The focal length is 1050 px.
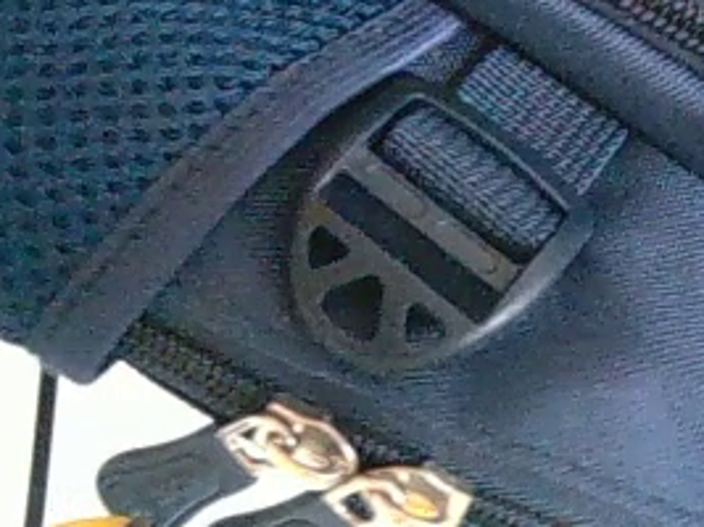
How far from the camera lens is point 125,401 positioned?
0.697 feet

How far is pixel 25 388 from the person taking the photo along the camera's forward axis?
0.20 meters

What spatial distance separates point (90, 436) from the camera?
20.6 cm

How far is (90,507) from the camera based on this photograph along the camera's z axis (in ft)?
0.66

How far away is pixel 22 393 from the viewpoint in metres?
0.20

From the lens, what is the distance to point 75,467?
0.20 m

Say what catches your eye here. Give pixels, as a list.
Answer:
- black plastic buckle (428, 249)
